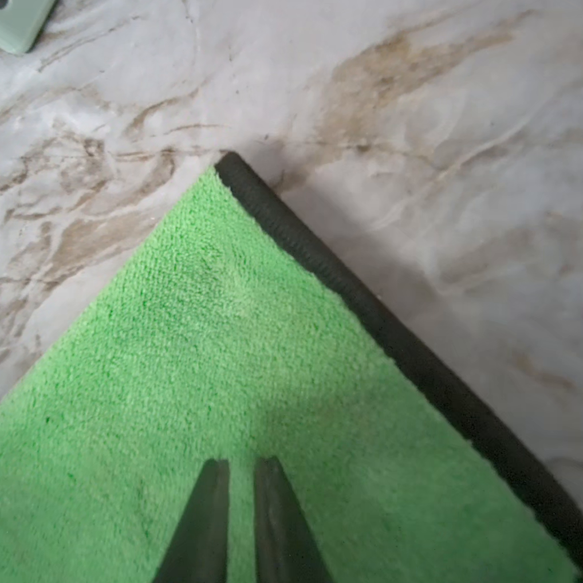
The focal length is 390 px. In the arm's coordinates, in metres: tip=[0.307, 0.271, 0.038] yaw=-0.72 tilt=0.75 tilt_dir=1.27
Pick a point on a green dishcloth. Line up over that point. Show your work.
Green dishcloth: pixel (218, 359)
Going straight down, the gripper lands at: (251, 471)
Gap right in the picture: about -0.010 m
Gap up in the picture: about 0.026 m
Picture right, in the arm's axes = (cos(yaw), sin(yaw)) = (cos(-0.72), sin(-0.72)) = (0.752, -0.659)
Picture up, in the arm's axes = (-sin(yaw), cos(yaw)) = (0.659, 0.752)
Move = gap right * picture right + gap up * picture up = -0.010 * (0.752, -0.659) + 0.026 * (0.659, 0.752) = (0.010, 0.026) m
Goal = tip + move = (0.307, 0.271) + (0.010, 0.026) = (0.317, 0.297) m
Length of the move = sqrt(0.010^2 + 0.026^2) = 0.028 m
Lined up to begin with (within 0.02 m)? 0.028 >= 0.02, so no
